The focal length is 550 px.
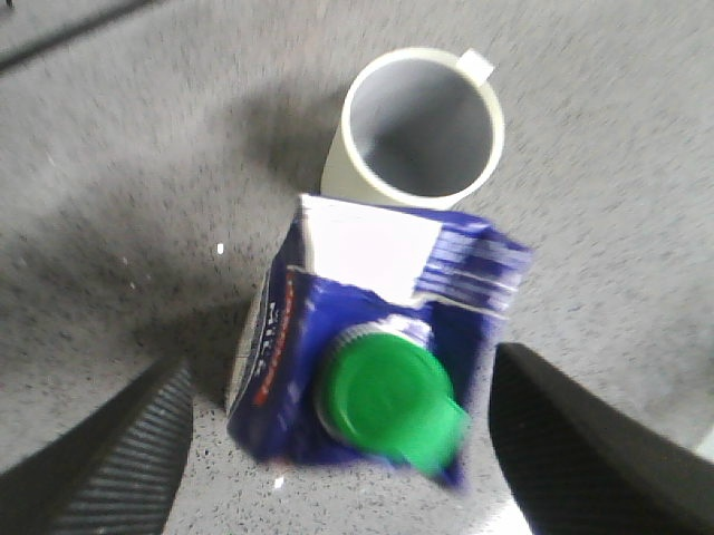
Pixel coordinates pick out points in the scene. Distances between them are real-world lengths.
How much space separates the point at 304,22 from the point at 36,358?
28.1 cm

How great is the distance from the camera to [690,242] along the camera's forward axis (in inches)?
16.30

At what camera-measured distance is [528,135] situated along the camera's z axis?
1.365 ft

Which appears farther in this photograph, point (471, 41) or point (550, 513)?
point (471, 41)

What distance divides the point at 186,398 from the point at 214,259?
0.245 metres

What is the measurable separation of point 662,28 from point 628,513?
49.7 cm

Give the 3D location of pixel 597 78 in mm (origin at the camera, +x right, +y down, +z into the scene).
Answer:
(190, -130, 437)

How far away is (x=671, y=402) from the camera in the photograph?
1.249 ft

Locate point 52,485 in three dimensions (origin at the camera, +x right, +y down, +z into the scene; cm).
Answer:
(-3.8, 3.0, 6.9)

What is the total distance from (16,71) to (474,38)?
0.321m

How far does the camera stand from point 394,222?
0.144 metres

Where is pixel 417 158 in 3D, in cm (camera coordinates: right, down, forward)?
(4.0, -5.5, 36.0)

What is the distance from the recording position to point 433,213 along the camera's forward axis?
146mm

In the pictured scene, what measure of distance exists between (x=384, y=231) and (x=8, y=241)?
27.6 centimetres

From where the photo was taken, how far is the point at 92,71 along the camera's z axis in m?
0.357

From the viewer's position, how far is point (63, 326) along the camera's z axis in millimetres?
317

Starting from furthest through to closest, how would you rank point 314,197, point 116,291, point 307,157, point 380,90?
1. point 307,157
2. point 116,291
3. point 380,90
4. point 314,197

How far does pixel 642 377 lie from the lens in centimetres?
38.2

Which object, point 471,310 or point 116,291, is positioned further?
point 116,291

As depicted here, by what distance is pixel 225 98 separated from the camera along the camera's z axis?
1.223 feet

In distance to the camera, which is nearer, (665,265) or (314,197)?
(314,197)

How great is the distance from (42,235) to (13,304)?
1.67 inches

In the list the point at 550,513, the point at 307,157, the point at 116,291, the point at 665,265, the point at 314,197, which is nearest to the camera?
the point at 550,513
